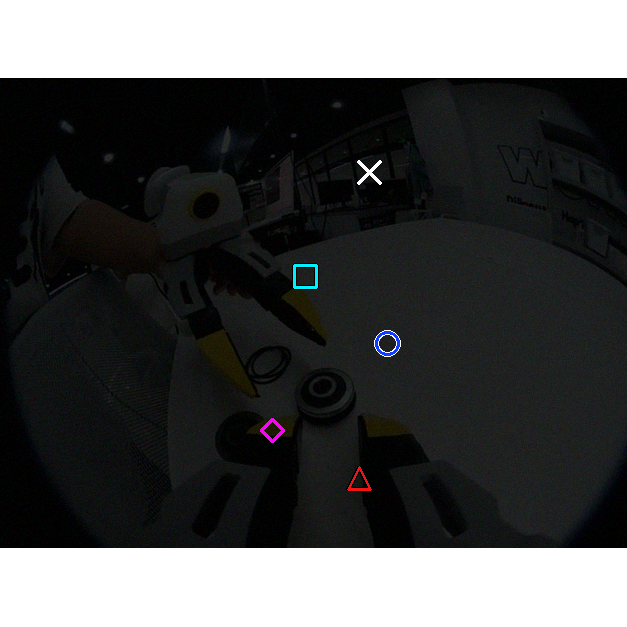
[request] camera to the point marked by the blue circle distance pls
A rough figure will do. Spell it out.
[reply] one hundred ninety-two millimetres
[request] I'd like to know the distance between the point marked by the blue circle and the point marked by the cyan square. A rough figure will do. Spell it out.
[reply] two hundred fifty-two millimetres
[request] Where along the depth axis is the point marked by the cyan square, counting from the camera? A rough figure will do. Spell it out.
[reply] three hundred ninety-nine millimetres
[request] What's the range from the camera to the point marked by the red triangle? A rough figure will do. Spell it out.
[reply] ninety-four millimetres
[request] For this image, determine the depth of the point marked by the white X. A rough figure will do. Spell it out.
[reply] three thousand seventy-three millimetres
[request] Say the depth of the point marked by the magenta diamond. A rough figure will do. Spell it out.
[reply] ninety millimetres
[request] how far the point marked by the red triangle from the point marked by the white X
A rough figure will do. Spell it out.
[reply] four thousand one hundred seventy-nine millimetres
